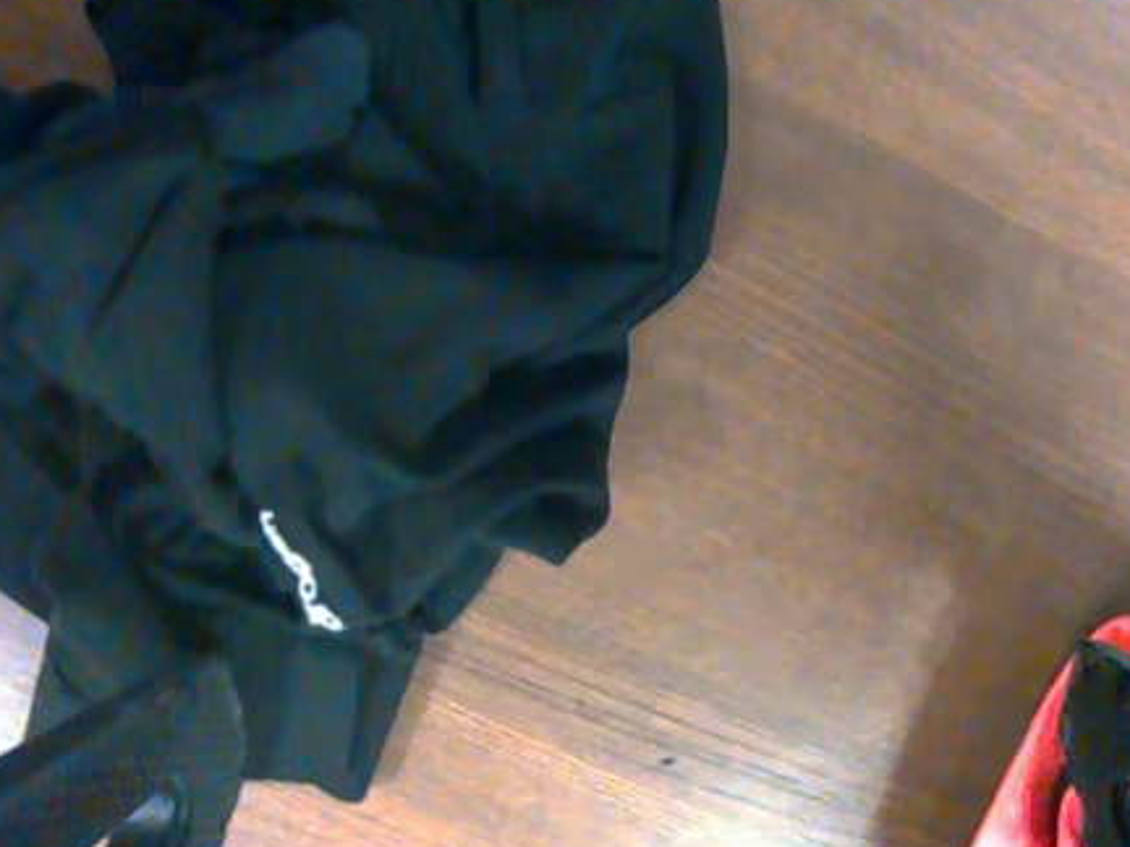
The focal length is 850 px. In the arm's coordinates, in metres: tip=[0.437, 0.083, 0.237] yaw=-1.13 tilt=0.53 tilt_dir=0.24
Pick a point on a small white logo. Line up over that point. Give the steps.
Small white logo: at (323, 615)
Spot straight below the gripper: (588, 524)
Gap right in the image ≈ -0.086 m
Gap up in the image ≈ -0.030 m
Image right, in the arm's axes = (cos(yaw), sin(yaw)) = (cos(-1.13), sin(-1.13)) = (0.427, -0.904)
Image up, in the arm's axes = (-sin(yaw), cos(yaw)) = (0.904, 0.427)
Move = gap right × image right + gap up × image up = -0.086 × (0.427, -0.904) + (-0.030) × (0.904, 0.427) = (-0.064, 0.065) m
Goal = tip + move = (0.437, 0.083) + (-0.064, 0.065) = (0.373, 0.148) m
Length of the move = √((-0.064)² + 0.065²) = 0.091 m
Lined up to begin with (within 0.02 m)? 0.091 ≥ 0.02, so no
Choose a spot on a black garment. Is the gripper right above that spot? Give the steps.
Black garment: at (234, 299)
Spot straight below the gripper: (588, 524)
Gap right in the image ≈ -0.102 m
Gap up in the image ≈ 0.066 m
Image right, in the arm's axes = (cos(yaw), sin(yaw)) = (cos(-1.13), sin(-1.13)) = (0.427, -0.904)
Image up, in the arm's axes = (-sin(yaw), cos(yaw)) = (0.904, 0.427)
Move = gap right × image right + gap up × image up = -0.102 × (0.427, -0.904) + 0.066 × (0.904, 0.427) = (0.016, 0.120) m
Goal = tip + move = (0.437, 0.083) + (0.016, 0.120) = (0.453, 0.203) m
Length of the move = √(0.016² + 0.120²) = 0.121 m
Lined up (within 0.02 m)? 0.121 ≥ 0.02, so no
